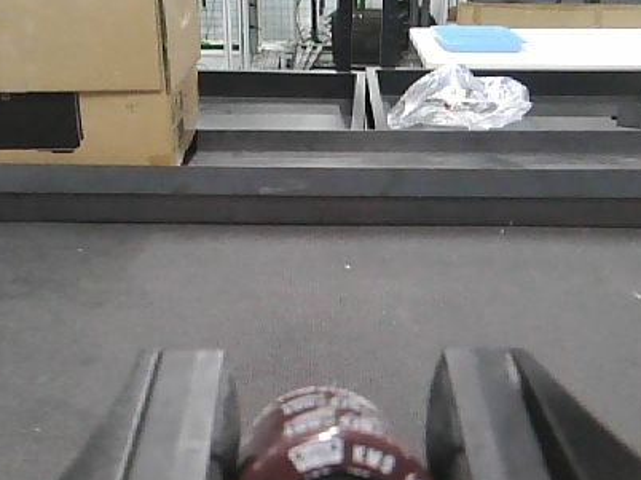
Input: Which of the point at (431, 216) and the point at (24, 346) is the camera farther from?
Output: point at (431, 216)
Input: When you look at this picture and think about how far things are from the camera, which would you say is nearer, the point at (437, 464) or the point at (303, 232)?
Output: point at (437, 464)
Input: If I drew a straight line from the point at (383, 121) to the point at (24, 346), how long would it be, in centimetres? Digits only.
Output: 84.0
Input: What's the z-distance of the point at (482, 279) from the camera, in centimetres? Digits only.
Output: 81.0
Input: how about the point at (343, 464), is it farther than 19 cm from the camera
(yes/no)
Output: No.
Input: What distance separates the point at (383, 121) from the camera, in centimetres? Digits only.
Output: 139.7
